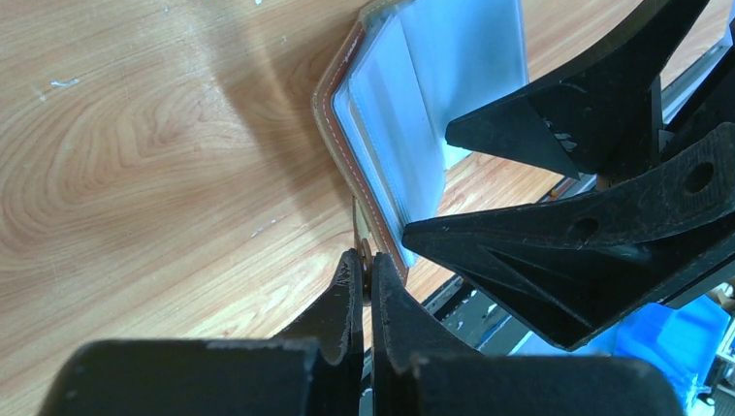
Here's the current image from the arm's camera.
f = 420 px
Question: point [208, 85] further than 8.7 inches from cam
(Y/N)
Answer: N

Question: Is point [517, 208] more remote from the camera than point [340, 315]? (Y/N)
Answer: Y

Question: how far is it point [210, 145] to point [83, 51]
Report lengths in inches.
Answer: 1.9 inches

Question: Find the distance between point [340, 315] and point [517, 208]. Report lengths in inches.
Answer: 3.3 inches

